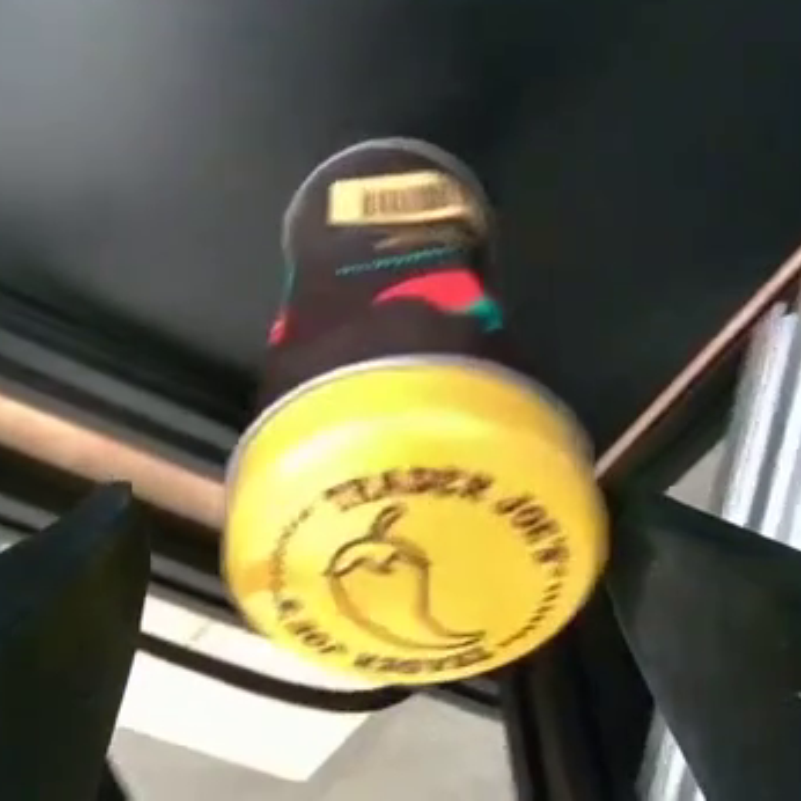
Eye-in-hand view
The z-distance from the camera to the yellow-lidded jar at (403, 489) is 0.087m.
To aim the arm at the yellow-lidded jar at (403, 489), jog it 0.001m to the right and 0.015m up.
